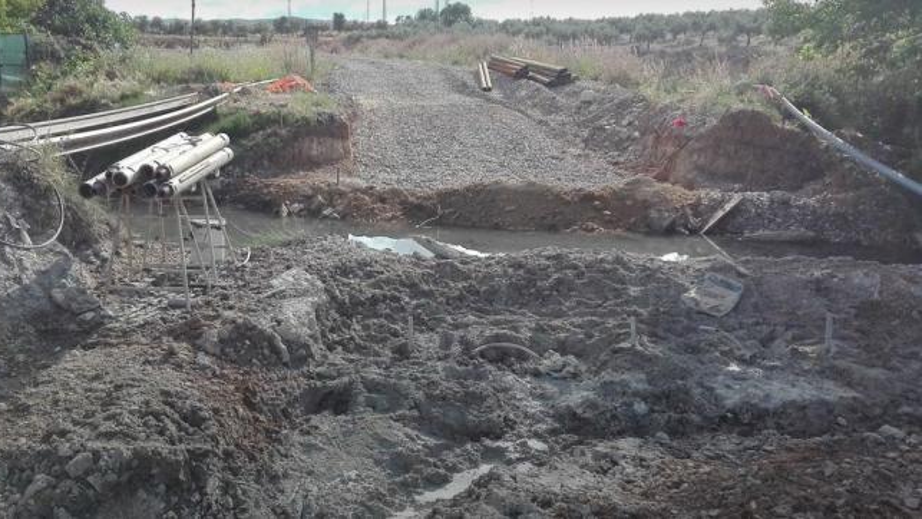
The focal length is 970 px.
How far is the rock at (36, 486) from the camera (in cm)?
552.0
